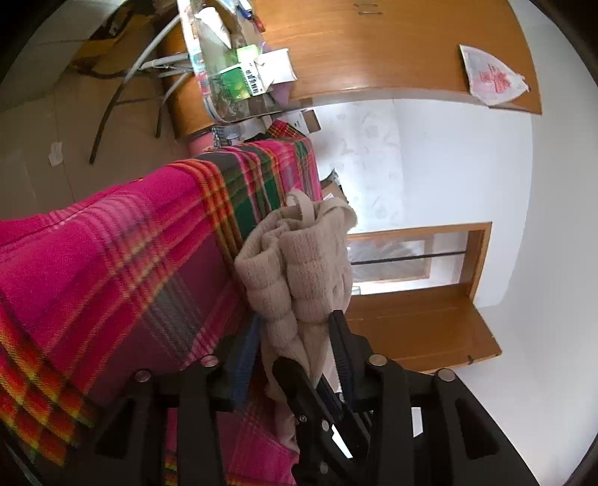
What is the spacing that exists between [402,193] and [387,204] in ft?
0.459

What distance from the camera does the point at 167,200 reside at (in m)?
0.095

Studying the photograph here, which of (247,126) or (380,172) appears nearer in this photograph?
(247,126)

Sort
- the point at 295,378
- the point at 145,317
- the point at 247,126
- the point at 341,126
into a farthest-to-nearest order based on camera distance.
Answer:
the point at 341,126 > the point at 247,126 > the point at 295,378 > the point at 145,317

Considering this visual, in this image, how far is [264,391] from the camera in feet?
0.521

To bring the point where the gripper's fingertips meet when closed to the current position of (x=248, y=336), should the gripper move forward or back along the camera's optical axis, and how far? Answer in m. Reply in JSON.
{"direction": "back", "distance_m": 0.028}

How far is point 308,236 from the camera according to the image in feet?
0.436

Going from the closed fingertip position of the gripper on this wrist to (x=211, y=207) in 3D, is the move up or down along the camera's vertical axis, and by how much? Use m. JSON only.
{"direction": "up", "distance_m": 0.065}

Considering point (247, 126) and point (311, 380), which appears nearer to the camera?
point (311, 380)

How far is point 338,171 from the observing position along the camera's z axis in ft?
4.877

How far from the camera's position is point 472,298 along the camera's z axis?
1806mm

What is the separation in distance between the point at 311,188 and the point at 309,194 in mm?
33

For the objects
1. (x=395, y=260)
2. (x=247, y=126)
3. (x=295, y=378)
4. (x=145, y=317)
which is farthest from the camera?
(x=395, y=260)

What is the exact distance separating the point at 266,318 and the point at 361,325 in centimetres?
198.2

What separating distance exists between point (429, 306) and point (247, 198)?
224.5 centimetres

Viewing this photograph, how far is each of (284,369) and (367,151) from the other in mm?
1542

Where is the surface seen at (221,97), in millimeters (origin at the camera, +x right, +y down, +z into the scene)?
(-150, -315, 360)

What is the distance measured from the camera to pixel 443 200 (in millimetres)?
1445

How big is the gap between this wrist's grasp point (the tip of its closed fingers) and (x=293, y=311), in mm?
7

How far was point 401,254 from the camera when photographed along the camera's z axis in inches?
81.42

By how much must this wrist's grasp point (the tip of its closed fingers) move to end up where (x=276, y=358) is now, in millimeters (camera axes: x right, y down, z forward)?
(-13, 28, 3)

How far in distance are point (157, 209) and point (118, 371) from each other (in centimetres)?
7.0

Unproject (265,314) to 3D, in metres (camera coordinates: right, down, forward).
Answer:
(-0.018, 0.033, 0.130)

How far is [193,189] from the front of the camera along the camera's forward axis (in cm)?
11.6

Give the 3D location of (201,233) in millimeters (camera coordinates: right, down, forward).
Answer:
(-54, -13, 121)

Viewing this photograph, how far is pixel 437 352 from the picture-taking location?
1427 millimetres

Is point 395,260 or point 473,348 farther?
point 395,260
